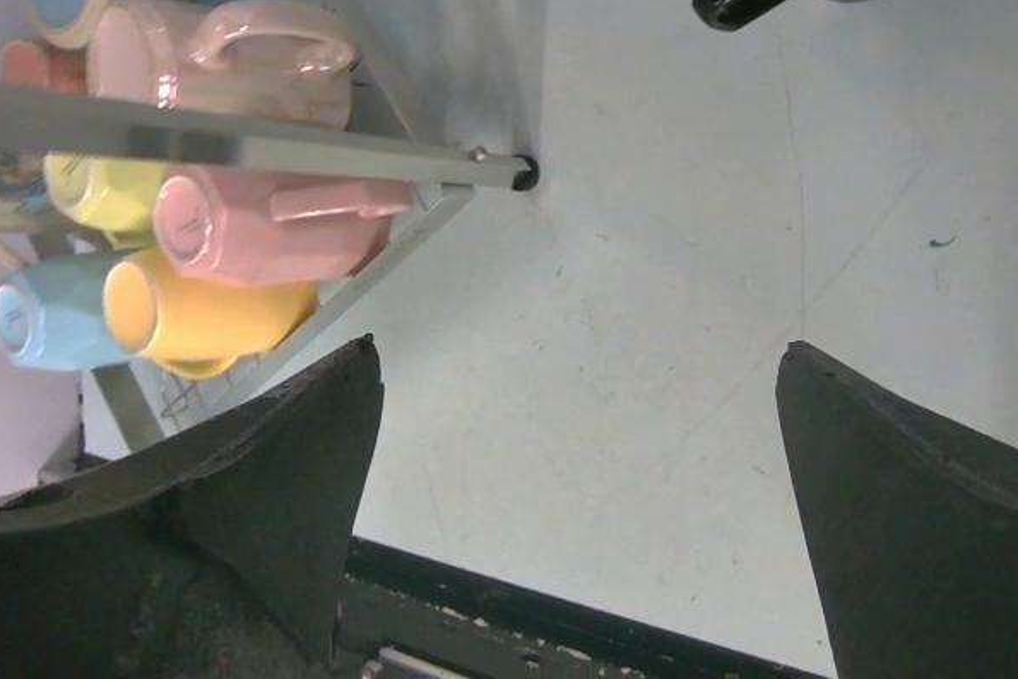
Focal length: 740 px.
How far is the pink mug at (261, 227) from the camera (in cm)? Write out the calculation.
True size ~ 12.4 cm
Endpoints: (155, 219), (387, 238)
Size in pixels = sqrt((387 - 155)**2 + (238 - 219)**2) = 233 px
Distance = focal length * true size / size in pixels = 740 * 12.4 / 233 = 39.4 cm
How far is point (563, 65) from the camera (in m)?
0.457
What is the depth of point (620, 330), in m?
0.456
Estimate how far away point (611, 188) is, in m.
0.450
